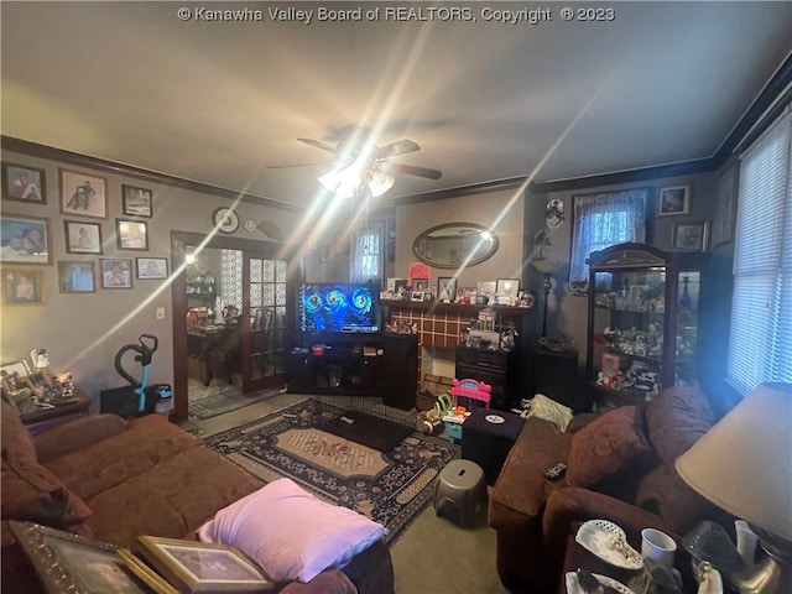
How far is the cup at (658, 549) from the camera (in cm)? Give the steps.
Edges: (659, 530), (659, 563)
Real span ≈ 10.3 cm
Span in pixels = 563 - 530 = 33 px
Focal length ≈ 340 px
Depth = focal length * real span / span in pixels = 340 * 10.3 / 33 = 106.1 cm
